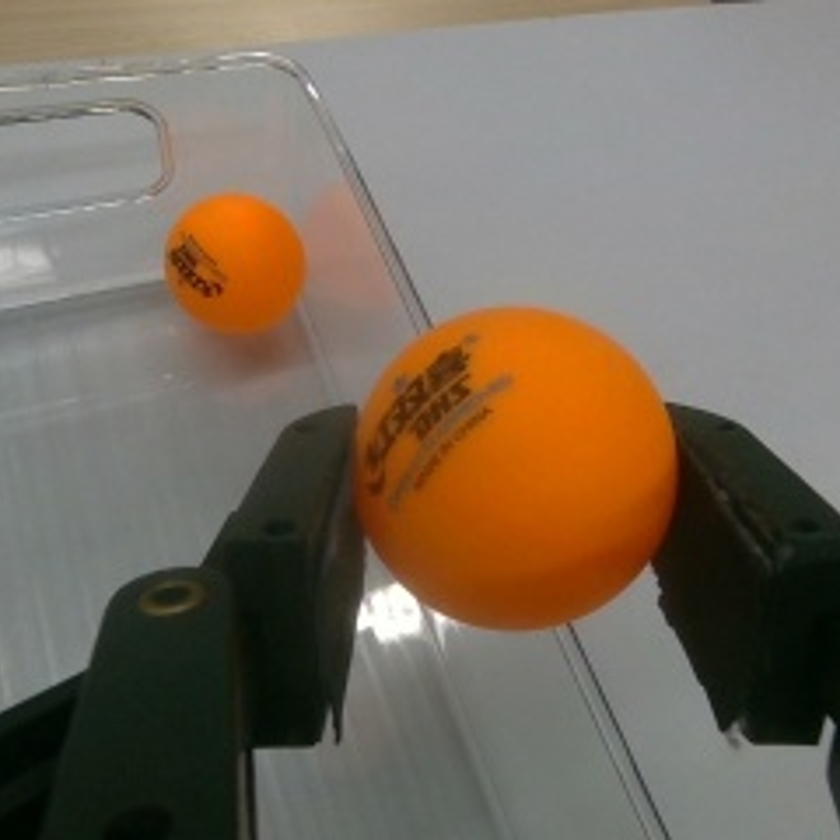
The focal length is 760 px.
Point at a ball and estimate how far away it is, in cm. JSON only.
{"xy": [512, 495], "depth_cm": 7.2}
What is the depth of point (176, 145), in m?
0.21
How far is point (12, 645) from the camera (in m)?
0.19
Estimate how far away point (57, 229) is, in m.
0.25
